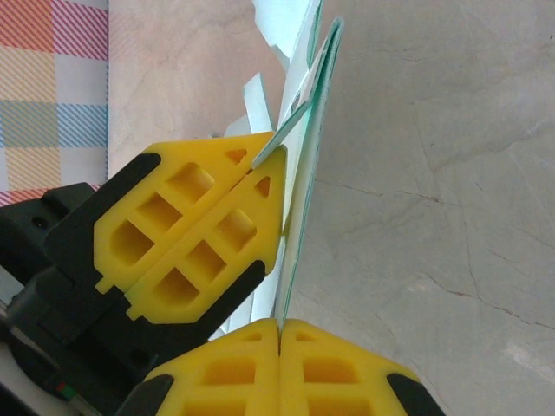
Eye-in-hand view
Q1. depth of the surface at (488, 151)
A) 9.1 centimeters
B) 4.9 centimeters
C) 17.1 centimeters
A1. C

Q2. What's the z-distance of the surface at (395, 218) from the camera?
A) 161.8 centimeters
B) 21.6 centimeters
C) 82.6 centimeters
D) 42.2 centimeters
A2. B

Q3. Can you measure the upright card located at (314, 94) to the surface at (448, 29)?
A) 13.8 centimeters
B) 23.6 centimeters
C) 68.6 centimeters
D) 40.2 centimeters
A3. A

Q4. Tell which is farther away: the surface at (452, 321) or the upright card located at (314, 94).
A) the surface at (452, 321)
B) the upright card located at (314, 94)
A4. A

Q5. Tell me the distance from the viewpoint to the surface at (476, 133).
A) 36.0 centimeters
B) 17.4 centimeters
C) 74.3 centimeters
D) 153.3 centimeters
A5. B

Q6. Say whether the surface at (325, 217) sits closer to the lens than the surface at (498, 191) does.
A) No
B) Yes
A6. A

Q7. What's the straight distance from the surface at (488, 151) over to the surface at (498, 191)?
A) 1.1 centimeters
B) 2.1 centimeters
C) 0.5 centimeters
A7. B

Q8. I need to know if the surface at (448, 29) is closer than 40 centimeters to the camera.
A) No
B) Yes
A8. B

